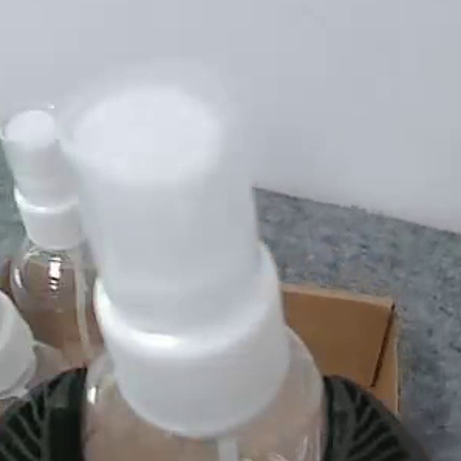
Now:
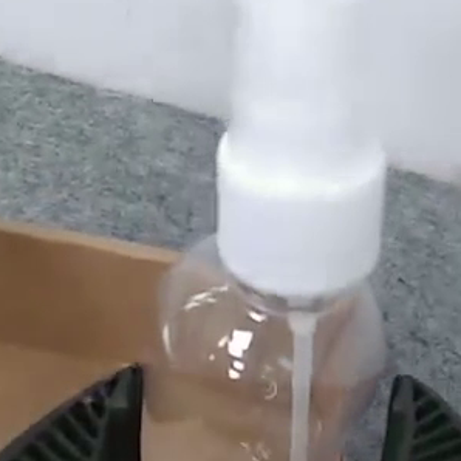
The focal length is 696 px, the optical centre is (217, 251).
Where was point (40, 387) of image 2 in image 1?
hidden
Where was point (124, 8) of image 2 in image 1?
[231, 124]
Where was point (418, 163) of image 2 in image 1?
[452, 223]
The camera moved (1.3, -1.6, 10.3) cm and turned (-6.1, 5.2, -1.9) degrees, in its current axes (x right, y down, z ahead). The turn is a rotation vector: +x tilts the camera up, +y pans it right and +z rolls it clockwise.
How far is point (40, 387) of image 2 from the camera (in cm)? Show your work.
In image 1: hidden, so can't triangulate
Estimated depth ≈ 20.5 cm
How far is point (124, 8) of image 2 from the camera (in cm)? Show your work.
In image 1: (231, 124)
Lens distortion: small
Corrected for the turn = (231, 124) rotated by (6.1, -5.2, 1.9) degrees = (173, 45)
Shift in x = 173 − 124 = 49 px
Pixels from centre = 173 − 217 = -44 px
Depth = (focal length × move right − pixels from centre × move ahead) / shift = (696 × 1.3 − (-44) × 10.3) / 49 = (904.8 − (-453.2)) / 49 = 1358 / 49 = 27.7 cm
